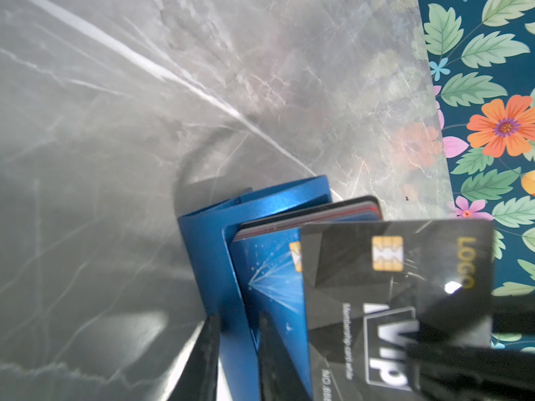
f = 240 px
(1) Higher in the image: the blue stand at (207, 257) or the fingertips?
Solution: the blue stand at (207, 257)
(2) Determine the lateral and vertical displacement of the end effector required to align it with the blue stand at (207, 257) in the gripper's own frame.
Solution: 1.2 centimeters to the left, 2.7 centimeters up
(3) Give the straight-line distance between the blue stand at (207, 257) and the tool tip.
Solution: ~3.0 centimeters
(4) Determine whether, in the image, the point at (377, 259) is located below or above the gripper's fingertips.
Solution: above
